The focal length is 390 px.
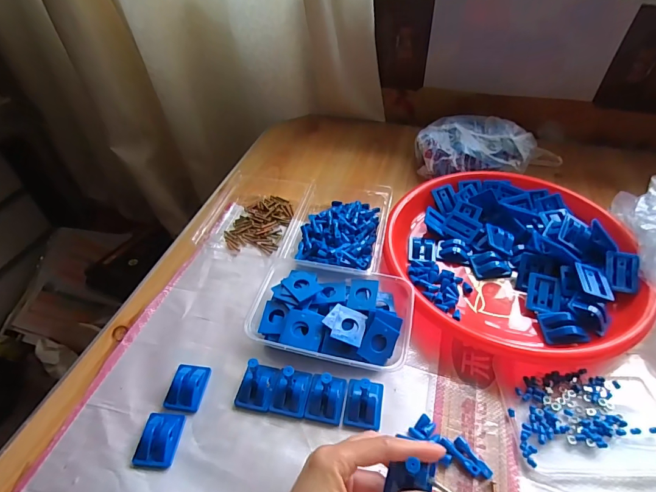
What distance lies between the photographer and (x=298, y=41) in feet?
2.317

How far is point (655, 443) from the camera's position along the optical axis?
343 millimetres

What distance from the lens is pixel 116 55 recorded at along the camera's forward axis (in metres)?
0.769

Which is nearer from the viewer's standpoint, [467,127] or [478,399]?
[478,399]

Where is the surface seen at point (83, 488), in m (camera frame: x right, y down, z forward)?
(-0.205, 0.203, 0.323)

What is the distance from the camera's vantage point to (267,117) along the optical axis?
0.776 metres

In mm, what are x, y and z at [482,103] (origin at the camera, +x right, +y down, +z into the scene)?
(290, -269, 727)

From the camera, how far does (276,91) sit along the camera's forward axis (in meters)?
0.748

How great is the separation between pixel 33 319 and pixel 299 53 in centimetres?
95.3

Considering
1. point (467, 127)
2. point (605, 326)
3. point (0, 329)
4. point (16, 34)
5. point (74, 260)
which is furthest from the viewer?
point (74, 260)

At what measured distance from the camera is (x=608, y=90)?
0.644 meters

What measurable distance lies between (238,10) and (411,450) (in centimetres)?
70.3

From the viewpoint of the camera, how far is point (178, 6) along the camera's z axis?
737 millimetres

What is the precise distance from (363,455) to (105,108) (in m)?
0.820

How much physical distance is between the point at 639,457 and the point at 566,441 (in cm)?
5.9

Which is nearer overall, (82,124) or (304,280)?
(304,280)

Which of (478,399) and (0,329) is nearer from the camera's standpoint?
(478,399)

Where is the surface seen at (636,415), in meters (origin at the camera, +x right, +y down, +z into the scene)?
(0.282, 0.155, 0.354)

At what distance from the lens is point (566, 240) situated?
1.534 feet

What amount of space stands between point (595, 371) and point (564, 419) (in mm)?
68

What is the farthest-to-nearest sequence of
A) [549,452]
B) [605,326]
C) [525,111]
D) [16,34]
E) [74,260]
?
[74,260] → [16,34] → [525,111] → [605,326] → [549,452]

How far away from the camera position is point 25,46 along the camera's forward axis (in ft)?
2.780

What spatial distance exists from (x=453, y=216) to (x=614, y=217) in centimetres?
20.1
